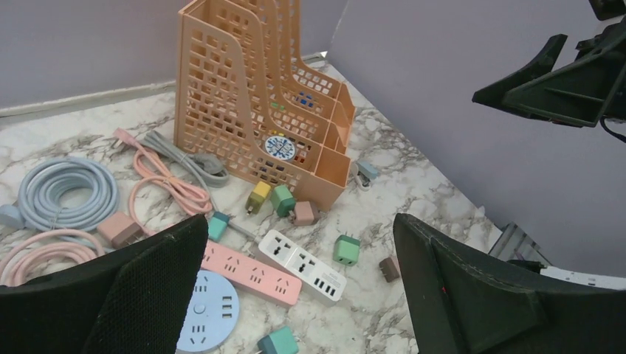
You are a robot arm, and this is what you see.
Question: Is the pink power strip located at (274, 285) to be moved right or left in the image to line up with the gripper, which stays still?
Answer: Right.

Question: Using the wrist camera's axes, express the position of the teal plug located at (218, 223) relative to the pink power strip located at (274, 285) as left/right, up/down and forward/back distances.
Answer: Left: 92 mm, up: 95 mm, forward: 14 mm.

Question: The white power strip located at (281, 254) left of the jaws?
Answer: Yep.

